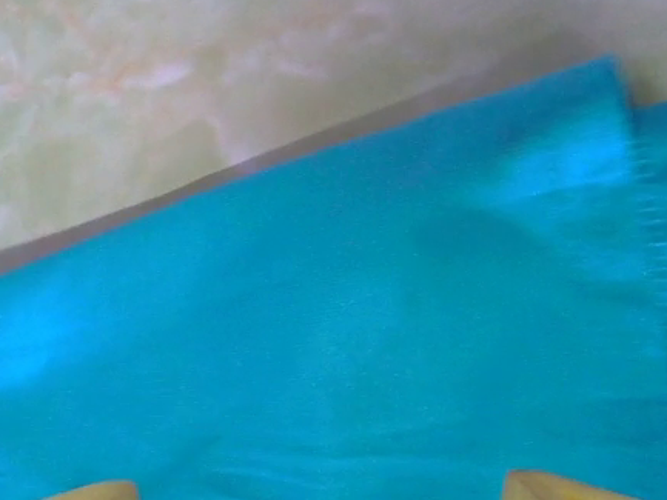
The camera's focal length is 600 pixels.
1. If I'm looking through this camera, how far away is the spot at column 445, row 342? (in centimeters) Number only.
16.8
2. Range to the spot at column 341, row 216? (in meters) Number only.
0.179
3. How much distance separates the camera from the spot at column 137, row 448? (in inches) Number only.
8.2
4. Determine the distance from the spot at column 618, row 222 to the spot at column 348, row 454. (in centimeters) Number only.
9.9
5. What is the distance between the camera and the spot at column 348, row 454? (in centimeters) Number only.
17.9
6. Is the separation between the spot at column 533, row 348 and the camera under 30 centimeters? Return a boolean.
true
